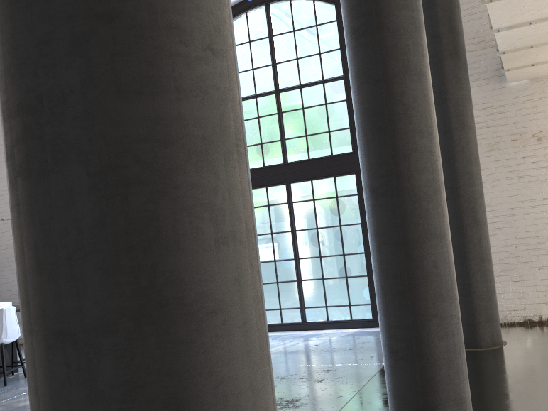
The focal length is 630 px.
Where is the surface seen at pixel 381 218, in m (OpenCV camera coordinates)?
(0.69, 0.09, 4.08)

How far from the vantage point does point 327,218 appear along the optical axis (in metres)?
9.25

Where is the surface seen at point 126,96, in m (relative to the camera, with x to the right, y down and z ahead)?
(-0.27, -0.20, 1.16)

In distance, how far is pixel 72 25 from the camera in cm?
116

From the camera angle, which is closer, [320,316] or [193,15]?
[193,15]

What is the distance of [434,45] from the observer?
6960mm

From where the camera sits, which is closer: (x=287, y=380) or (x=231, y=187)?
(x=231, y=187)

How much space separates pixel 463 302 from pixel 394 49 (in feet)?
12.1

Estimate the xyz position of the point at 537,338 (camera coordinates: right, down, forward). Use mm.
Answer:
(2900, 1463, 7028)

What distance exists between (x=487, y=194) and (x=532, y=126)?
0.98 meters

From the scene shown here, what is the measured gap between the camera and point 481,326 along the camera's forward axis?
6782mm

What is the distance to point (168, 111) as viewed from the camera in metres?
1.19

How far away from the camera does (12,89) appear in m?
1.22

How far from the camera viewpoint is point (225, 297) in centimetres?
122

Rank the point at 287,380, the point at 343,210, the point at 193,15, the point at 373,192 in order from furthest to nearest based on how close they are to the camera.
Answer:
the point at 343,210
the point at 287,380
the point at 373,192
the point at 193,15

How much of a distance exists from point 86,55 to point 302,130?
8331 mm

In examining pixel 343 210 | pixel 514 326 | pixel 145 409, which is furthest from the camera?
pixel 343 210

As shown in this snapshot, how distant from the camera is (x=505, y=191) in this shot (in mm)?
8023

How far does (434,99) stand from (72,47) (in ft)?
20.5

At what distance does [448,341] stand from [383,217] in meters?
0.87

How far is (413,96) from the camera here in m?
4.04

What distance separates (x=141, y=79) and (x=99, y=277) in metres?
0.37

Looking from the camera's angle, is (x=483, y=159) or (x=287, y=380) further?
(x=483, y=159)
